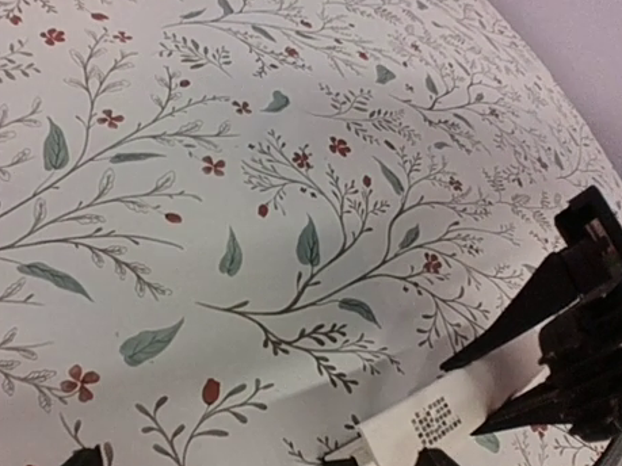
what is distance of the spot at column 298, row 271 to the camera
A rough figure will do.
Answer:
23 centimeters
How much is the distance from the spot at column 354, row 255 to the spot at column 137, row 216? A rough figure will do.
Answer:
12 centimeters
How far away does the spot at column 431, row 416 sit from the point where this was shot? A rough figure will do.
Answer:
17 centimeters
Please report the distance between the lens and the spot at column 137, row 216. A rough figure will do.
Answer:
21 centimeters
